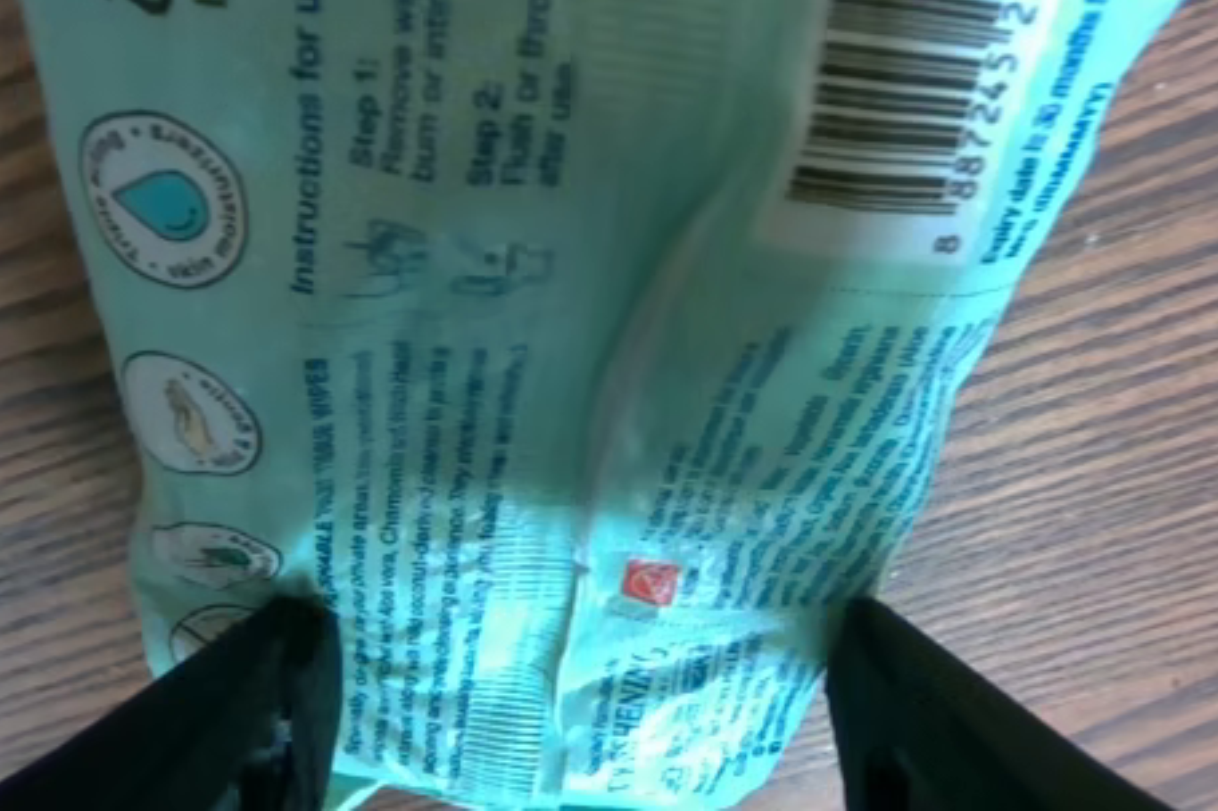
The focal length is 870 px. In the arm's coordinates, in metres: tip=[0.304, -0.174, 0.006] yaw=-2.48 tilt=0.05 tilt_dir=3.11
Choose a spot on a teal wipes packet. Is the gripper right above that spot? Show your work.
Teal wipes packet: at (574, 140)
Spot straight below the gripper: (565, 639)
Offset right in the image ≈ 0.000 m
Offset up in the image ≈ 0.057 m
Image right, in the arm's axes = (cos(yaw), sin(yaw)) = (cos(-2.48), sin(-2.48)) = (-0.789, -0.614)
Image up, in the arm's axes = (-sin(yaw), cos(yaw)) = (0.614, -0.789)
Move = offset right × image right + offset up × image up = 0.000 × (-0.789, -0.614) + 0.057 × (0.614, -0.789) = (0.035, -0.045) m
Target = tip + move = (0.304, -0.174) + (0.035, -0.045) = (0.339, -0.219) m
Length of the move = √(0.035² + (-0.045)²) = 0.057 m
Lined up (within 0.02 m)? 0.057 ≥ 0.02, so no
